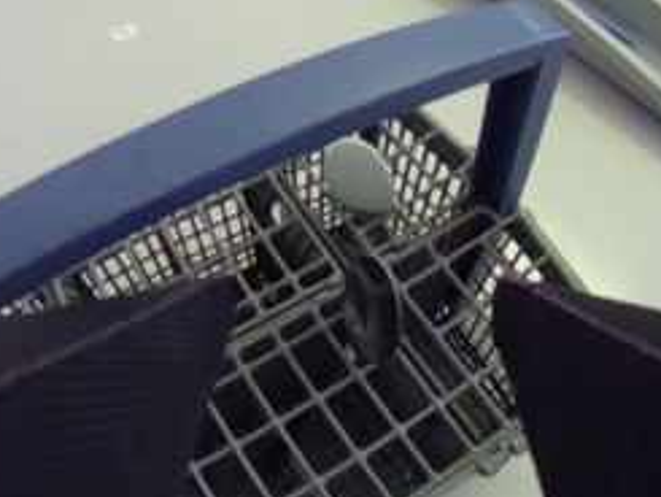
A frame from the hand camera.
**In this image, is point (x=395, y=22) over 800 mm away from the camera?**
No

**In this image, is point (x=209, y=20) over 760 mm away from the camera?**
No

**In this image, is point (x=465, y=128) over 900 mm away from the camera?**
No

